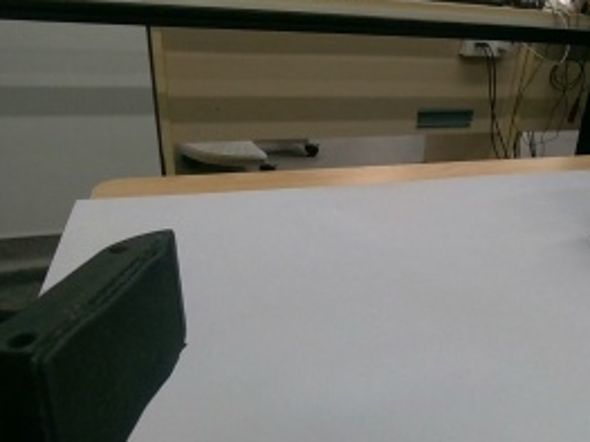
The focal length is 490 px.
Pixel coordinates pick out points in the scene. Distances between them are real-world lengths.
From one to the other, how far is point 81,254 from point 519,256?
0.996 feet

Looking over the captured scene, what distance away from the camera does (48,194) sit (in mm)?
1399

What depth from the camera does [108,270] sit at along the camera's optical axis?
8.1 cm

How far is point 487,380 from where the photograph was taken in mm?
234

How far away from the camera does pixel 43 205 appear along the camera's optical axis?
4.622 ft

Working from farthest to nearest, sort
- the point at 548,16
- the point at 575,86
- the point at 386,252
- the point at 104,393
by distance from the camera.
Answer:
the point at 575,86 > the point at 548,16 > the point at 386,252 > the point at 104,393

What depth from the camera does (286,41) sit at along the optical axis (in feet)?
4.50

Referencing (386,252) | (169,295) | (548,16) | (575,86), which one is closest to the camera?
(169,295)

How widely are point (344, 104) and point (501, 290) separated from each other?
126.7 cm

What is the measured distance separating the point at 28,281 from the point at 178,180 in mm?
1099

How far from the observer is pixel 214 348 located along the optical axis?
257mm

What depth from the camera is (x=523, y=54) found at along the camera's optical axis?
5.005ft

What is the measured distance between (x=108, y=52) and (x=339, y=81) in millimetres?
623

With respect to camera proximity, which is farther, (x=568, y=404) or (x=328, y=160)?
(x=328, y=160)

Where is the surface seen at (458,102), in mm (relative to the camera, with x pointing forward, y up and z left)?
(1572, 399, -548)

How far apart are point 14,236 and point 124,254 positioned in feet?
5.02

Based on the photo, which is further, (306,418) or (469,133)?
(469,133)

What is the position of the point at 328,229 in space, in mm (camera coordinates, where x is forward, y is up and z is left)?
(374, -7, -27)

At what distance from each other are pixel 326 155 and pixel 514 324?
2.00 metres

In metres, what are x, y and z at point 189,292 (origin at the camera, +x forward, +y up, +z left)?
(0.301, -0.043, 0.061)

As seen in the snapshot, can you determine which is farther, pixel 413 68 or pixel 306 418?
pixel 413 68

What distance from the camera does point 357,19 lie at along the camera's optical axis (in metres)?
1.07

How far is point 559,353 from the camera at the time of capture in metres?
0.25
